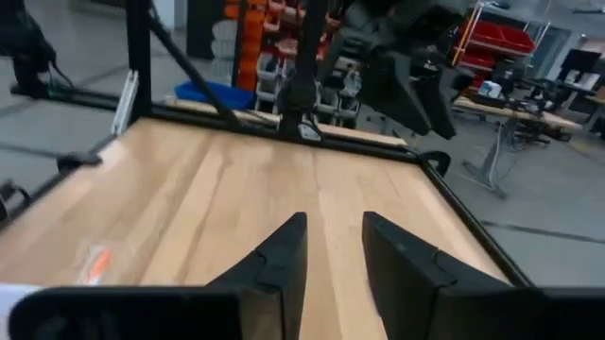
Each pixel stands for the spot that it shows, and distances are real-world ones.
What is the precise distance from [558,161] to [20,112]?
6034mm

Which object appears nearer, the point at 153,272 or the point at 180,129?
the point at 153,272

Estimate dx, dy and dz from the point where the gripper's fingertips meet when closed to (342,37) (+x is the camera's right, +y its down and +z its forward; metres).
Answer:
(0.023, -0.134, 0.152)

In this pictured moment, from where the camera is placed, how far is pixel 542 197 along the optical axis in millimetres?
2983

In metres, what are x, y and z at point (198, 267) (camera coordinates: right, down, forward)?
(-0.133, 0.122, 0.385)

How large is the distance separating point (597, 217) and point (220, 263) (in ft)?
12.455

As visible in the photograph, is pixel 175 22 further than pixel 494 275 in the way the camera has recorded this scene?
Yes

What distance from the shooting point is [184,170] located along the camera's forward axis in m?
0.566

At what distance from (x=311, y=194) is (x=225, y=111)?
1.035 ft

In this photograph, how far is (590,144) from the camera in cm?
519.0

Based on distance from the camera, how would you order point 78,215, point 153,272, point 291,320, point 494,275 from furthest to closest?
point 494,275 > point 78,215 > point 153,272 > point 291,320

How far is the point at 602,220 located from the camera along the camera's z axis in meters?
2.802

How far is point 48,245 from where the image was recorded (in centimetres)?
36.4

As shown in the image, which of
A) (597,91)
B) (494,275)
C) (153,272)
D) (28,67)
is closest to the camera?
(153,272)

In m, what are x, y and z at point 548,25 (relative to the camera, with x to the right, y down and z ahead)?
(3.768, -2.252, 4.629)

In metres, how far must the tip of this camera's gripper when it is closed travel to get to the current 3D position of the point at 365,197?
0.526

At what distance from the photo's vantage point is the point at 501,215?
2479 mm

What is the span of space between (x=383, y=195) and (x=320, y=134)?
238 mm

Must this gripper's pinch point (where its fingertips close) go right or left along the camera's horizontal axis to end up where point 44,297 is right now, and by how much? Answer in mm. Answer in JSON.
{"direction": "left", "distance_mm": 40}

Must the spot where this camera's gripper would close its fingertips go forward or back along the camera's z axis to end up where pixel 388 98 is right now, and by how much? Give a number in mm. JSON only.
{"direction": "forward", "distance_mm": 181}

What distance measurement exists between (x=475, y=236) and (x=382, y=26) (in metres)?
0.455

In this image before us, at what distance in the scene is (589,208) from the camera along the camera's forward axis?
300.1 centimetres

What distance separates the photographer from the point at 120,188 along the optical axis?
485mm

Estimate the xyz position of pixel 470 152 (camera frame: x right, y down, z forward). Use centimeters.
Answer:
(200.0, -22.5, 363.7)

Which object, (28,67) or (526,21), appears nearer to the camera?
(28,67)

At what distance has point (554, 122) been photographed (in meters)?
2.516

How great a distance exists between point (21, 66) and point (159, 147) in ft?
1.235
